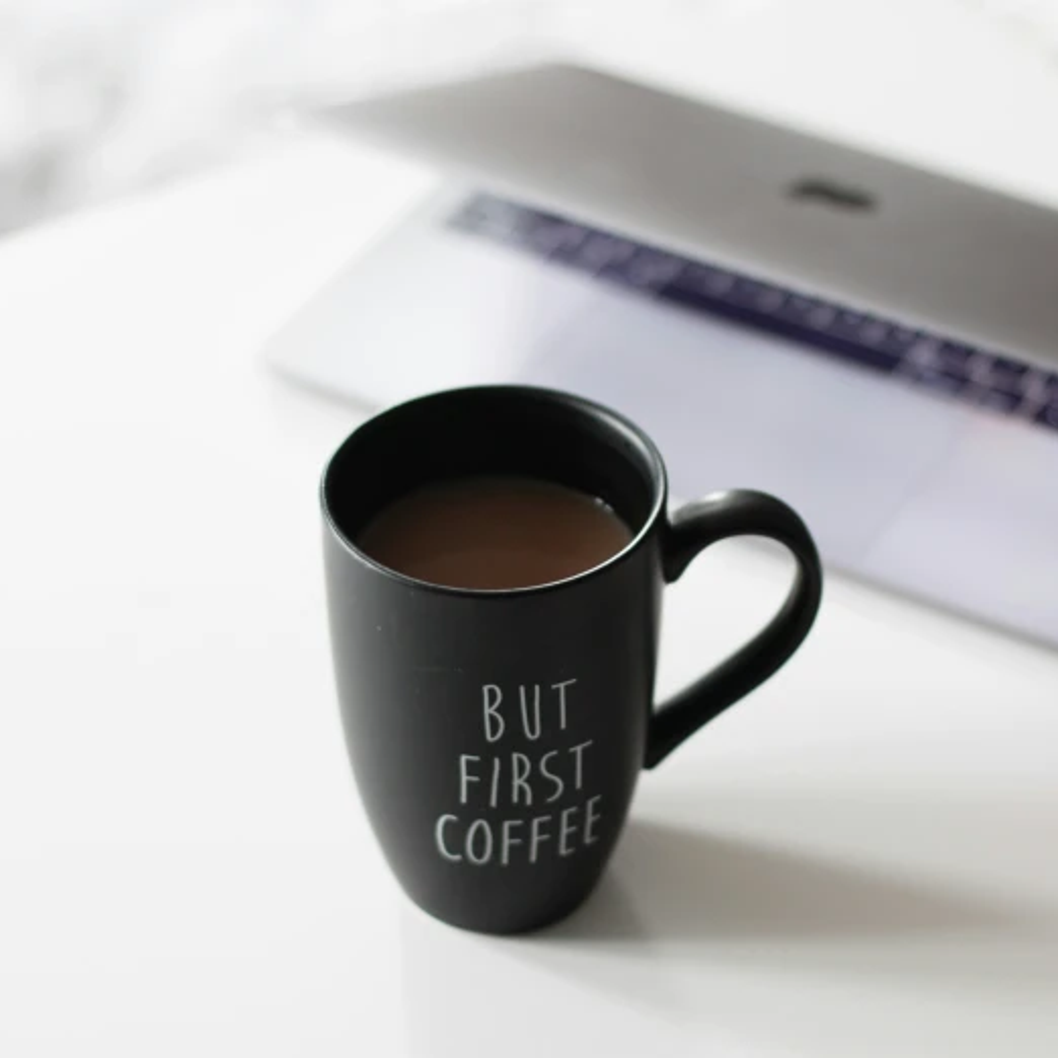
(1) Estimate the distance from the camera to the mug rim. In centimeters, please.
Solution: 68.0
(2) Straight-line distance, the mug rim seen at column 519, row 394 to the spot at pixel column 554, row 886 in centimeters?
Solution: 11.9
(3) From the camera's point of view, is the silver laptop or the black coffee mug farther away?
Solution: silver laptop
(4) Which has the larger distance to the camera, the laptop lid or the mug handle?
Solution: laptop lid
